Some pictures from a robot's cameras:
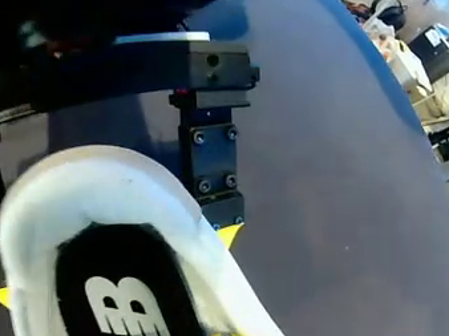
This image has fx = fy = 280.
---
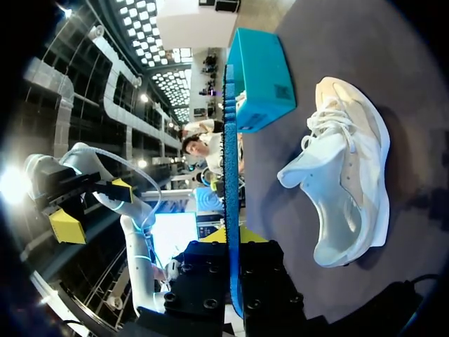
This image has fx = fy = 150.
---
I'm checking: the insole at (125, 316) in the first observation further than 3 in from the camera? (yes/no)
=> yes
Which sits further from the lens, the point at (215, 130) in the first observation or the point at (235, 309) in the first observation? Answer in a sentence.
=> Checking the point at (235, 309) in the first observation against the point at (215, 130) in the first observation, the farther from the camera turns out to be the point at (215, 130) in the first observation.
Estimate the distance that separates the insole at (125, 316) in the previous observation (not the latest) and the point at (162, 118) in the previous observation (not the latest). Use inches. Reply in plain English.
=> Straight-line distance, the insole at (125, 316) in the previous observation (not the latest) to the point at (162, 118) in the previous observation (not the latest): 5.4 in.
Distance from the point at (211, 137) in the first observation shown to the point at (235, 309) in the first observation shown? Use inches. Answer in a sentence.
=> A straight line from the point at (235, 309) in the first observation shown to the point at (211, 137) in the first observation shown would be 2.6 in long.
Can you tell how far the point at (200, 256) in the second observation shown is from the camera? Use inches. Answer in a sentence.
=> Along the camera's viewing axis, the point at (200, 256) in the second observation shown is 2.6 in out.
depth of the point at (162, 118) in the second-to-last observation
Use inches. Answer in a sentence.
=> The point at (162, 118) in the second-to-last observation sits 7.9 in from the camera.
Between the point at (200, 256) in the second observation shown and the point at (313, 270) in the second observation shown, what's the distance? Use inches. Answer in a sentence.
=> The point at (313, 270) in the second observation shown lies at a distance from the point at (200, 256) in the second observation shown of about 15.0 in.
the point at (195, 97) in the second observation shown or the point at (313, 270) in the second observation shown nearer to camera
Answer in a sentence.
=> Looking at the point at (195, 97) in the second observation shown and the point at (313, 270) in the second observation shown, what sits nearer the lens is the point at (313, 270) in the second observation shown.
